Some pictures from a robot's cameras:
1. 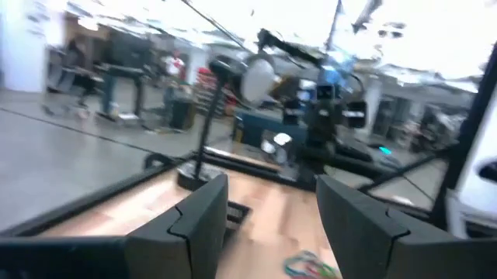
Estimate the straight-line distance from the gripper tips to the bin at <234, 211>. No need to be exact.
33 centimetres
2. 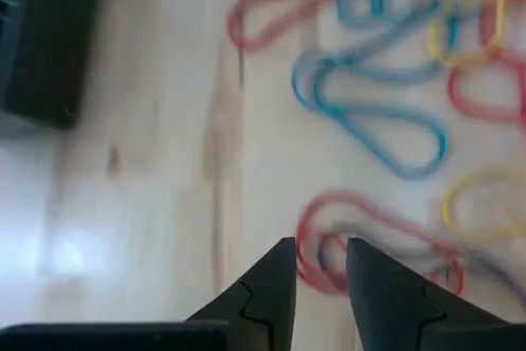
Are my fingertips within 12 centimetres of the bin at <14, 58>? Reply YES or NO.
NO
